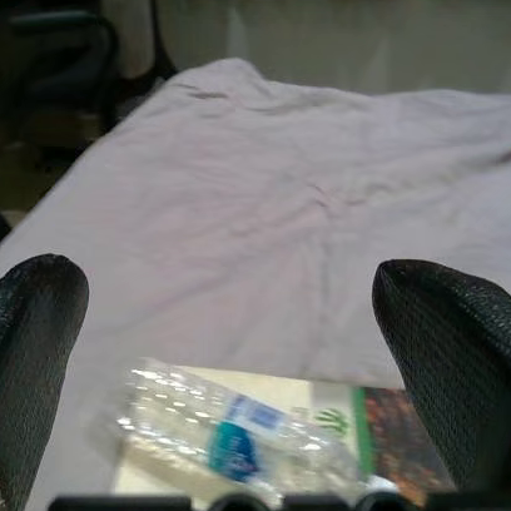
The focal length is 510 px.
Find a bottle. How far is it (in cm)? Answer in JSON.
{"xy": [183, 418], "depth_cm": 39.4}
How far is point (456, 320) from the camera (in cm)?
7.4
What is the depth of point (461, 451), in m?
0.075
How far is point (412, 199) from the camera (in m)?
0.662
